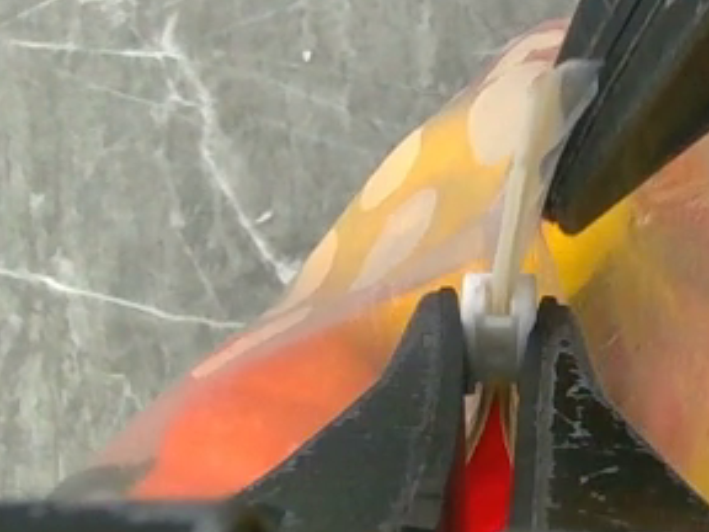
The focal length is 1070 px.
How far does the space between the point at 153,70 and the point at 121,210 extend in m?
0.069

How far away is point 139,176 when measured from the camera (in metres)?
0.519

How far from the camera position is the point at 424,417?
10.0cm

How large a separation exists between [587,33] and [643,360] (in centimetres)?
6.1

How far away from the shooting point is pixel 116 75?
538 mm

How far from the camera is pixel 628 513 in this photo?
0.252 ft

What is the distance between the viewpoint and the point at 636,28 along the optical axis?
0.428 ft

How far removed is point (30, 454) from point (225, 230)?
13.1 cm

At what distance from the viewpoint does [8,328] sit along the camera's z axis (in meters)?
0.531

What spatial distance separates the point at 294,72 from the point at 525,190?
0.367 m

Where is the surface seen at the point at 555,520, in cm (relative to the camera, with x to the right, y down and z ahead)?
(1.4, 1.8, 7.6)

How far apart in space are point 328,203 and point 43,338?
150 millimetres

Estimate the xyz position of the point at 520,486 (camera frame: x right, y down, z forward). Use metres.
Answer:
(0.013, 0.018, 0.085)

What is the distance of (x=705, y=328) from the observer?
186mm

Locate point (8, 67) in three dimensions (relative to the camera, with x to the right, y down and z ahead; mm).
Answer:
(-169, -100, 567)

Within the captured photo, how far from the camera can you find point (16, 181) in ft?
1.800

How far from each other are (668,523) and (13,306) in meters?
0.491

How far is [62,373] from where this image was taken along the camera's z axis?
513 mm
